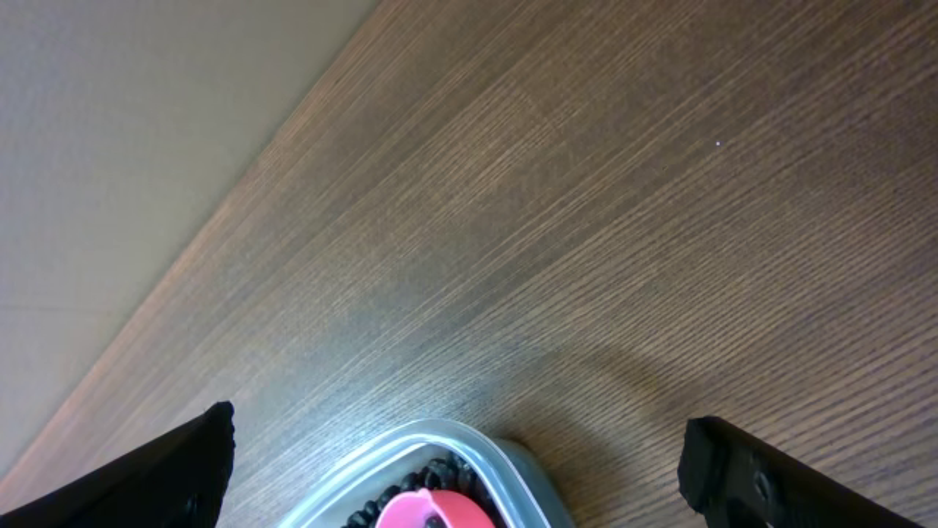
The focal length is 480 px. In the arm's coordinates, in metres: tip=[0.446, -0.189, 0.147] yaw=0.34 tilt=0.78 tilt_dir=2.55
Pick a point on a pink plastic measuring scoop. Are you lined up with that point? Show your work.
Pink plastic measuring scoop: at (418, 505)
Spot straight below the gripper: (629, 385)
Error right in the image ≈ -0.085 m
Error up in the image ≈ -0.055 m
Image right, in the arm's axes = (cos(yaw), sin(yaw)) = (cos(0.34), sin(0.34)) = (0.943, 0.333)
Image up, in the arm's axes = (-sin(yaw), cos(yaw)) = (-0.333, 0.943)
Move = error right * image right + error up * image up = -0.085 * (0.943, 0.333) + (-0.055) * (-0.333, 0.943) = (-0.062, -0.080) m
Goal = tip + move = (0.446, -0.189) + (-0.062, -0.080) = (0.384, -0.269) m
Length of the move = sqrt((-0.062)^2 + (-0.080)^2) = 0.101 m
Lined up (within 0.02 m)? 0.101 >= 0.02, so no
